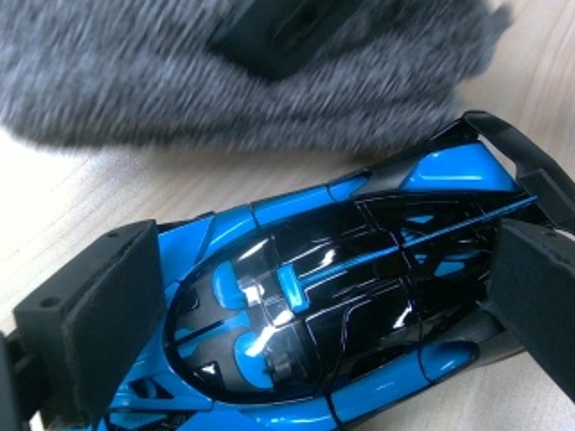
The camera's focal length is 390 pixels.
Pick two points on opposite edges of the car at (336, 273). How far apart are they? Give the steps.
True size ≈ 6.2 cm
Opposite edges: (306, 189), (386, 408)
Apparent size = √((386 − 306)² + (408 − 189)²) = 233 px
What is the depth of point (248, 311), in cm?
9.5
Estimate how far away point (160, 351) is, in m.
0.089
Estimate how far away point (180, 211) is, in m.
0.138
